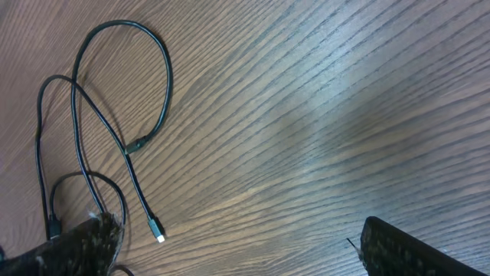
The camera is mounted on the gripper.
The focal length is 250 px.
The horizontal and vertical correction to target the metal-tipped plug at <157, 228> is 105 mm left and 156 mm down.
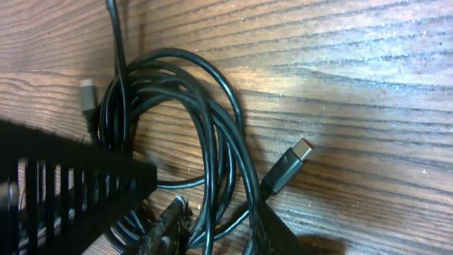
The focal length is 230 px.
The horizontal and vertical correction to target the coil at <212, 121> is 6 mm left and 24 mm up.
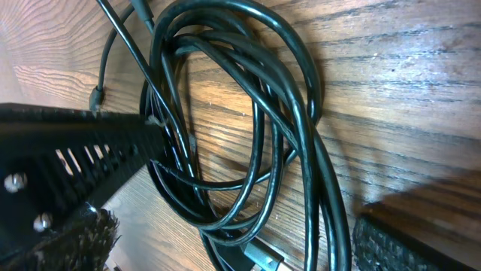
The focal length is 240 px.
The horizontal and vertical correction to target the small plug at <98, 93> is 132 mm left and 11 mm up.
